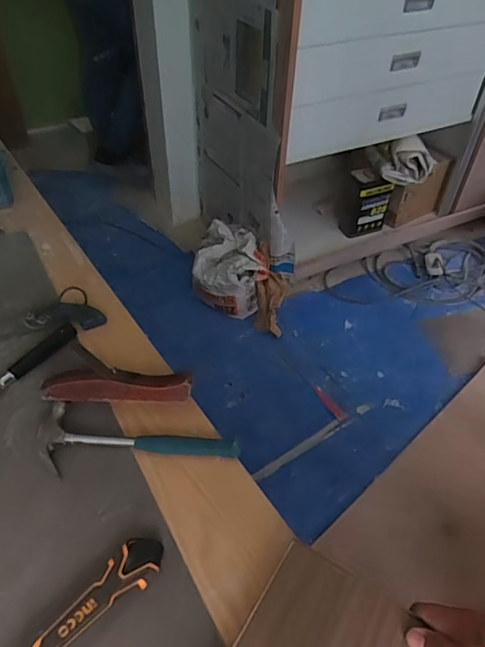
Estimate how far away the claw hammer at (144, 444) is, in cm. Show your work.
Opposite edges: (48, 414), (236, 458)
Physical size across the line of sight ~ 23.7 cm
Size in the image = sqrt((236 - 48)**2 + (458 - 414)**2) = 193 px
Focal length ~ 470 px
Depth = focal length * physical size / size in the image = 470 * 23.7 / 193 = 57.7 cm
